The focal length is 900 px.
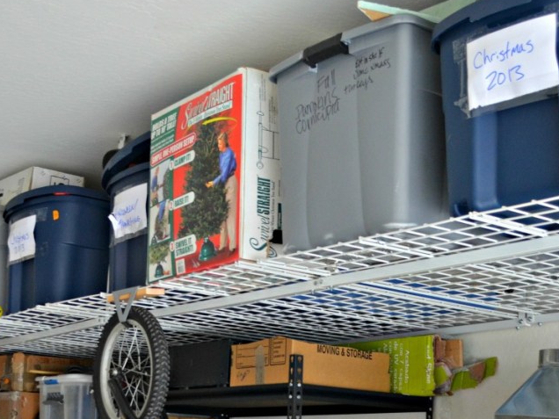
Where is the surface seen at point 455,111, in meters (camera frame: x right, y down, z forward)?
(0.35, -0.19, 1.75)

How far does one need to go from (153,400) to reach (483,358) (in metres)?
1.07

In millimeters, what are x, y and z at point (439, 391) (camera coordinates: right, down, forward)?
(513, 585, 2871)

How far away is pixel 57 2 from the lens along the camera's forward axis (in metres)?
2.40

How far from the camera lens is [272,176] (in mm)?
2339

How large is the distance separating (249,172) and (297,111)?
236 mm

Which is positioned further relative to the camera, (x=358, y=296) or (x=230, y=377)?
(x=230, y=377)

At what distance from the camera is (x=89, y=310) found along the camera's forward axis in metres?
3.16

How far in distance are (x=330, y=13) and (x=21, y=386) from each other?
7.64 ft

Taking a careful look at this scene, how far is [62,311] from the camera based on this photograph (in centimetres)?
320

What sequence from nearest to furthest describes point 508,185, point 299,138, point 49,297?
1. point 508,185
2. point 299,138
3. point 49,297

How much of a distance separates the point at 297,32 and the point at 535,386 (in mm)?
1143

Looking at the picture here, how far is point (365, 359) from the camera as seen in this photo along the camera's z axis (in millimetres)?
2872

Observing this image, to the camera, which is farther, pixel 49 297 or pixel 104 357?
pixel 49 297

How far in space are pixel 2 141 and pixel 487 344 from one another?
6.43 feet

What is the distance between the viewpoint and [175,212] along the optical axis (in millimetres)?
2543

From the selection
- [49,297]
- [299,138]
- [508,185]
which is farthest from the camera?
[49,297]

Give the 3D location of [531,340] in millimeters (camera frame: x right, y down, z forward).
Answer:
(762, 396, 2690)

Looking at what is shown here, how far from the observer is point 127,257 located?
9.45 feet

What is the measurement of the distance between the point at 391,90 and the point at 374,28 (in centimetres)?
15

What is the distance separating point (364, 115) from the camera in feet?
6.42

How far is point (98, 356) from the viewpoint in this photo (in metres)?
2.69
